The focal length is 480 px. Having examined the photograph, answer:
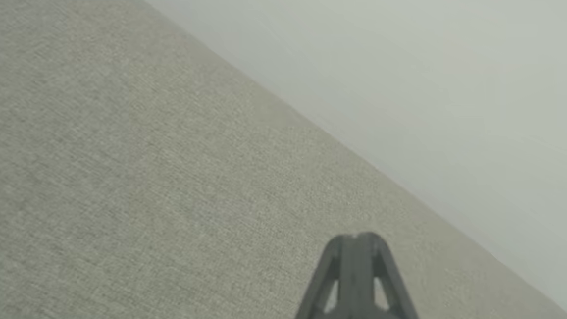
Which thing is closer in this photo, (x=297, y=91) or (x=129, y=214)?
(x=129, y=214)

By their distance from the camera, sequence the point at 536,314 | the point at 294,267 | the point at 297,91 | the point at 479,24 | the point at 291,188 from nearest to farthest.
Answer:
the point at 294,267
the point at 291,188
the point at 536,314
the point at 479,24
the point at 297,91

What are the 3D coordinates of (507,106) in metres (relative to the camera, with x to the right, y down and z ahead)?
(0.289, -0.072, 0.594)

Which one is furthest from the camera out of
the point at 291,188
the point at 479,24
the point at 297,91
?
the point at 297,91

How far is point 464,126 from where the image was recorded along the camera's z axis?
61.8 centimetres

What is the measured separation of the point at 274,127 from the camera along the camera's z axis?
15.49 inches

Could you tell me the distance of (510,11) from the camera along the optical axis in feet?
1.799

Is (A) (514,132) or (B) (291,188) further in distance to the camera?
(A) (514,132)

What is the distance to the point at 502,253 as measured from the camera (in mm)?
687

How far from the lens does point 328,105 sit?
2.124 ft

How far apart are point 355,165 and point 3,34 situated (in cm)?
25.9

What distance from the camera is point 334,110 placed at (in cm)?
64.8

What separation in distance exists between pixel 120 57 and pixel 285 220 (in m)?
0.153

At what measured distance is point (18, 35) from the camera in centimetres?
30.4

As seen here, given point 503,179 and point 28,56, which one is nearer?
point 28,56

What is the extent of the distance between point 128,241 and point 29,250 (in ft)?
0.130

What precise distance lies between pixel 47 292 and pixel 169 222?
0.223 feet

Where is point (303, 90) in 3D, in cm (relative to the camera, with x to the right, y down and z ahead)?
(2.8, -8.9, 64.6)

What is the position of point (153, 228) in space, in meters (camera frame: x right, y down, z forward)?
(-0.061, 0.033, 0.245)

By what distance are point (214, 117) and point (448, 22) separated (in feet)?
1.162

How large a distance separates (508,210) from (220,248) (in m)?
0.537

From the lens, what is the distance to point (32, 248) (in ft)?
0.677

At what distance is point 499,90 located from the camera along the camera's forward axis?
0.588 m
